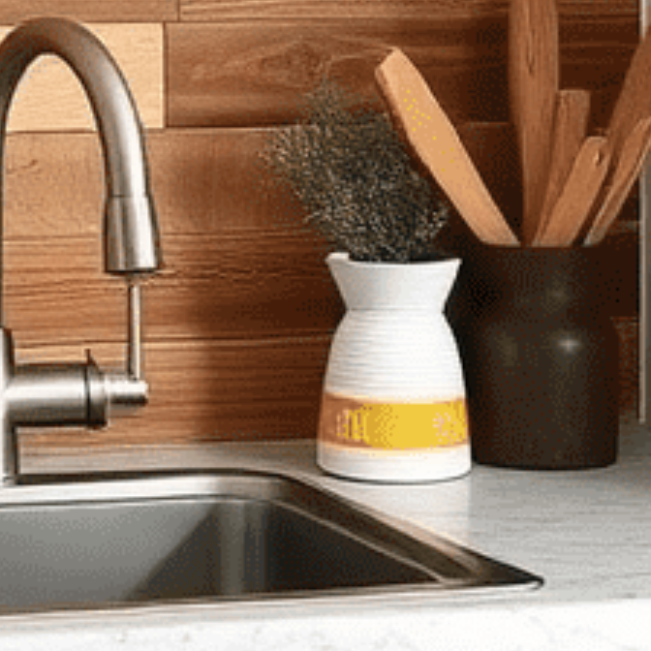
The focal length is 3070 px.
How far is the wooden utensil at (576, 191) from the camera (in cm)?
260.9
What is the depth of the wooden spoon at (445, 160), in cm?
259.8
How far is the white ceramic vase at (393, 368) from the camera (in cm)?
252.9
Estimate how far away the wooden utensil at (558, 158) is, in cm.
266.0
